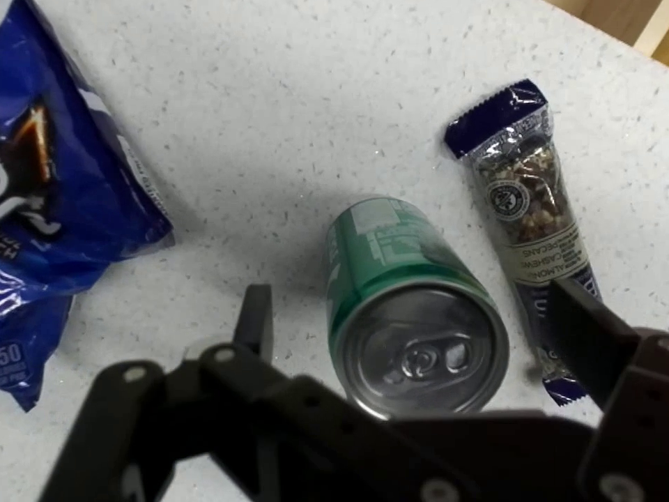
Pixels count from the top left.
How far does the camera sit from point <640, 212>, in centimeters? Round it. 27 centimeters
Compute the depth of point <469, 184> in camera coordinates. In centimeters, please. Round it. 26 centimeters
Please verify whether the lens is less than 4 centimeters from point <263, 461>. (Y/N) N
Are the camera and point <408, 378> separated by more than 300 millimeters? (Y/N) N
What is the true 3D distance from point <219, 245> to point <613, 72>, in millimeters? 205 millimeters
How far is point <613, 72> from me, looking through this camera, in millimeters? 242 millimeters
